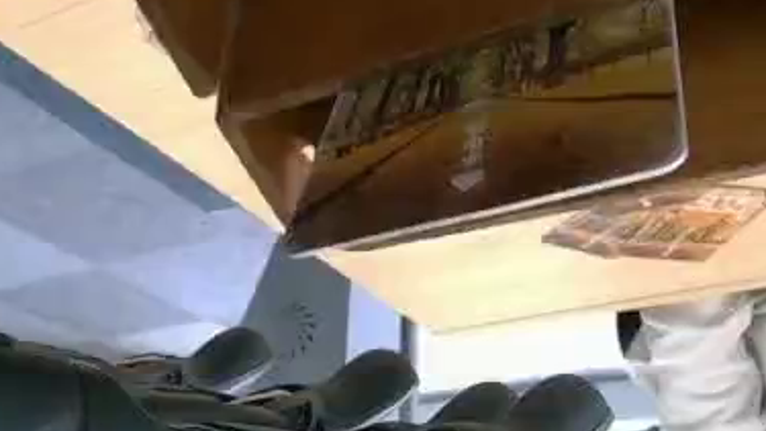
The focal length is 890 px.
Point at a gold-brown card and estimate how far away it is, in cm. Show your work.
Location: (497, 113)
Endpoints: (309, 174), (682, 75)
Apparent size = √((682 − 309)² + (174 − 75)²) = 386 px
Physical size ≈ 5.4 cm
Depth = focal length × physical size ÷ apparent size = 890 × 5.4 ÷ 386 = 12.5 cm
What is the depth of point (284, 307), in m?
1.372
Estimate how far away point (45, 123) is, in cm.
179.6
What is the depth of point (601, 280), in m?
0.540
